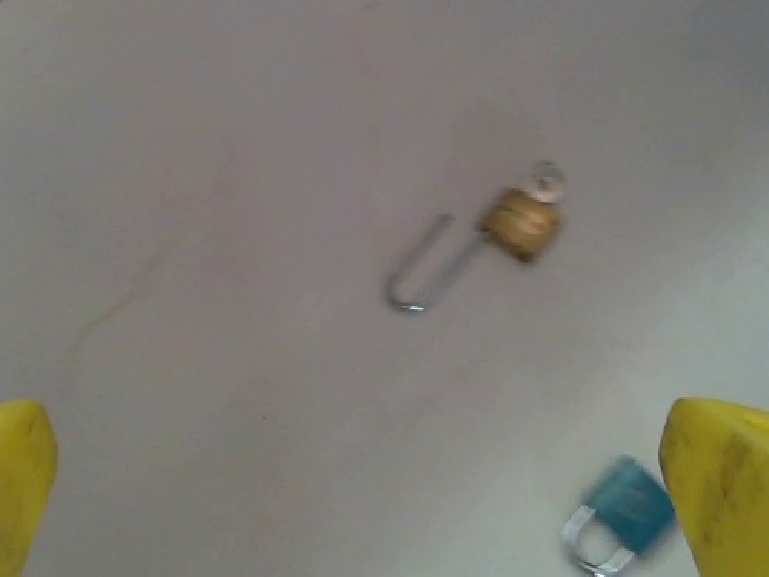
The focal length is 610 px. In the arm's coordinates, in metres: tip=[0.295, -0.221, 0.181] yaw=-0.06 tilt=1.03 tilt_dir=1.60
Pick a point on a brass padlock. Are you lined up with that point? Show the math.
Brass padlock: pixel (522, 223)
Where the gripper would land if lowered straight down: (424, 530)
Error right in the picture ≈ 0.055 m
Error up in the picture ≈ 0.122 m
Picture right, in the arm's axes = (cos(yaw), sin(yaw)) = (cos(-0.06), sin(-0.06)) = (0.998, -0.060)
Picture up, in the arm's axes = (-sin(yaw), cos(yaw)) = (0.060, 0.998)
Move = error right × picture right + error up × picture up = 0.055 × (0.998, -0.060) + 0.122 × (0.060, 0.998) = (0.062, 0.118) m
Goal = tip + move = (0.295, -0.221) + (0.062, 0.118) = (0.357, -0.103) m
Length of the move = √(0.062² + 0.118²) = 0.133 m
Lined up (within 0.02 m)? 0.133 ≥ 0.02, so no
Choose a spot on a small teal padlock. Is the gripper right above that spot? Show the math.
Small teal padlock: pixel (628, 500)
Where the gripper would land if lowered straight down: (424, 530)
Error right in the picture ≈ 0.075 m
Error up in the picture ≈ 0.007 m
Picture right, in the arm's axes = (cos(yaw), sin(yaw)) = (cos(-0.06), sin(-0.06)) = (0.998, -0.060)
Picture up, in the arm's axes = (-sin(yaw), cos(yaw)) = (0.060, 0.998)
Move = error right × picture right + error up × picture up = 0.075 × (0.998, -0.060) + 0.007 × (0.060, 0.998) = (0.075, 0.002) m
Goal = tip + move = (0.295, -0.221) + (0.075, 0.002) = (0.370, -0.219) m
Length of the move = √(0.075² + 0.002²) = 0.075 m
Lined up (within 0.02 m)? 0.075 ≥ 0.02, so no
